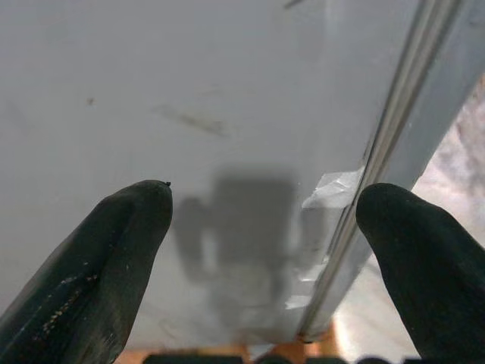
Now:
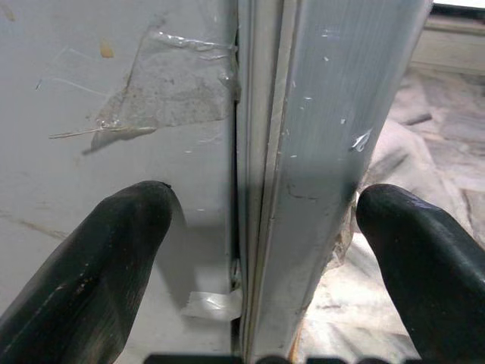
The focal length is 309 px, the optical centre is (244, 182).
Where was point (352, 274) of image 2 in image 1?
hidden
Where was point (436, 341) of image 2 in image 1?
on the gripper
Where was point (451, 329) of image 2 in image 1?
on the gripper
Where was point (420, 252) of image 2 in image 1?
on the gripper
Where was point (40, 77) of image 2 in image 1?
out of view
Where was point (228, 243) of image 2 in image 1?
[383, 93]
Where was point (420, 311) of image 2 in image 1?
on the gripper
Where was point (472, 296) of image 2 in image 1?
on the gripper
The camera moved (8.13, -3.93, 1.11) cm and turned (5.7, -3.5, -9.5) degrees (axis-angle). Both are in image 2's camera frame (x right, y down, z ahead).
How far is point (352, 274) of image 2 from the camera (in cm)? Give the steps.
Match in image 1: hidden, so can't triangulate
Depth by eye ≈ 89.2 cm
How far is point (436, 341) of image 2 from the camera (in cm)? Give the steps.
Match in image 1: it moves with the camera, so can't triangulate
Depth by eye ≈ 6.6 cm
